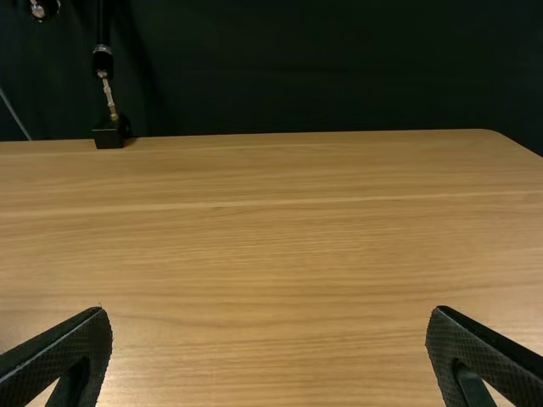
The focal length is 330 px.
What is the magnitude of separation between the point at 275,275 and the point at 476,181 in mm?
343

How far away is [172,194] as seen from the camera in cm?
43.4

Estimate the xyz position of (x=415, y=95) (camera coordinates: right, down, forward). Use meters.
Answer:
(0.303, -0.223, 0.665)

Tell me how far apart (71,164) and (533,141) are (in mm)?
928

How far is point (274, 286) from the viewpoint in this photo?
30.1 centimetres

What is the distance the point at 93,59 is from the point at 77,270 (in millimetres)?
387

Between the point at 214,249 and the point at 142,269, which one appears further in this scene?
the point at 214,249

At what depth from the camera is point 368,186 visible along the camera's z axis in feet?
1.481

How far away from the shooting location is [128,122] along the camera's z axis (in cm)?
60.4

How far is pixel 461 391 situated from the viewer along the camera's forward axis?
79 mm

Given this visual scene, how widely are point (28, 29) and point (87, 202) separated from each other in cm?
38.4

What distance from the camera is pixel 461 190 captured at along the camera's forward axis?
0.442 meters

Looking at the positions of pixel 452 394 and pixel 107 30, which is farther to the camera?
pixel 107 30

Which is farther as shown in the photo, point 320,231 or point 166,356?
point 320,231

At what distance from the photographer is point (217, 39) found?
0.599 meters

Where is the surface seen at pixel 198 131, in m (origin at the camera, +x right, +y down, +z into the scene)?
(-0.142, -0.154, 0.692)

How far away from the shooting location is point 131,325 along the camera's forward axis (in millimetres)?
266

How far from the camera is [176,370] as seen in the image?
235 mm

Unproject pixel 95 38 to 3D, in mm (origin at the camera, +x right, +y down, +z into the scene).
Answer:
(-304, -297, 581)

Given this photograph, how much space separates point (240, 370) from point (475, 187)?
1.313 ft

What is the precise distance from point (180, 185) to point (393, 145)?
36.2cm

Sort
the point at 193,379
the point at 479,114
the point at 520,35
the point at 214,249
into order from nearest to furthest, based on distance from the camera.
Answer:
the point at 193,379
the point at 214,249
the point at 520,35
the point at 479,114

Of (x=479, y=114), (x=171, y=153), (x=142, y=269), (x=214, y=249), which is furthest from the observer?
(x=479, y=114)
